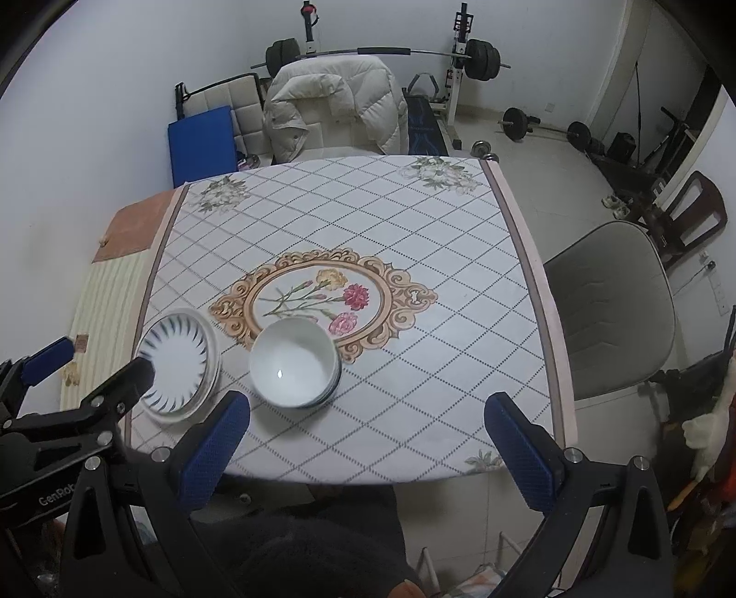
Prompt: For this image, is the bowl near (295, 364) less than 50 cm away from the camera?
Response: yep

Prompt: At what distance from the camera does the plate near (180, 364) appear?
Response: The depth is 41.3 cm.

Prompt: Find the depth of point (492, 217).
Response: That's 53.3 cm.

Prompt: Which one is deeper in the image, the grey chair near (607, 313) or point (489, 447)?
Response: Farther: the grey chair near (607, 313)

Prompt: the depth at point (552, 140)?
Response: 182.8 cm.

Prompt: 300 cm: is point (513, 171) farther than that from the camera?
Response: nope

